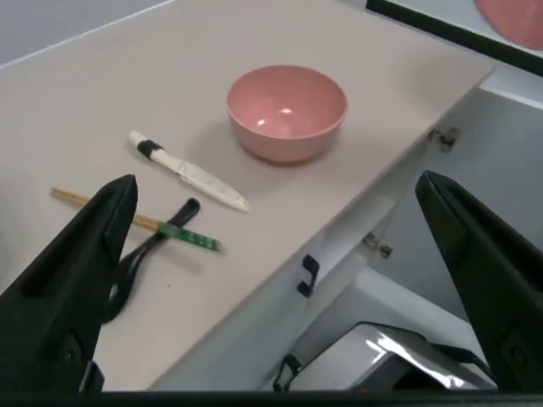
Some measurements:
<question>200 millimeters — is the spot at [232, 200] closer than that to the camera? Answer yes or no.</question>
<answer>no</answer>
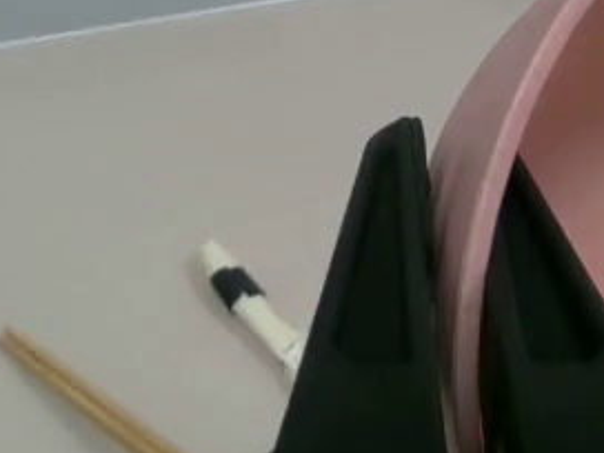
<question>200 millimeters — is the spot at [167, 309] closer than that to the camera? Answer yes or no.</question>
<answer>no</answer>
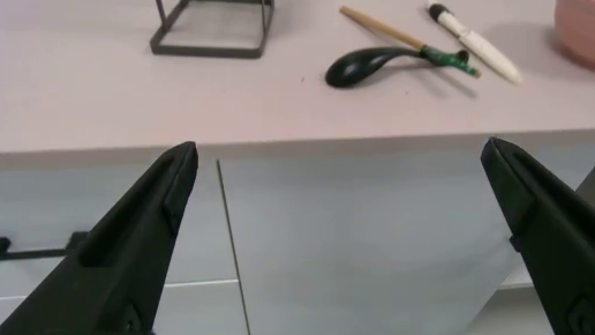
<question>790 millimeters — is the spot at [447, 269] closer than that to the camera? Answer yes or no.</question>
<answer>yes</answer>
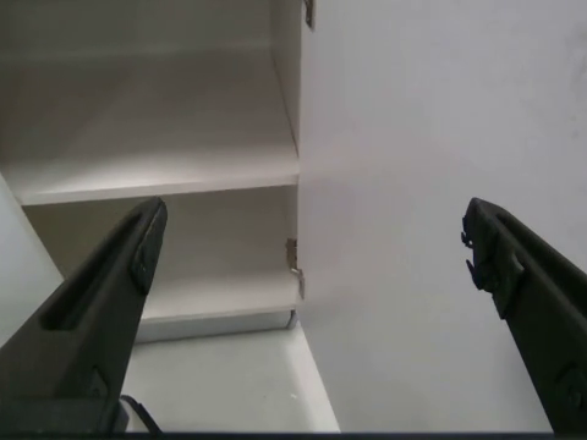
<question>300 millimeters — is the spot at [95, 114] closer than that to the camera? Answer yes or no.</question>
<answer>no</answer>
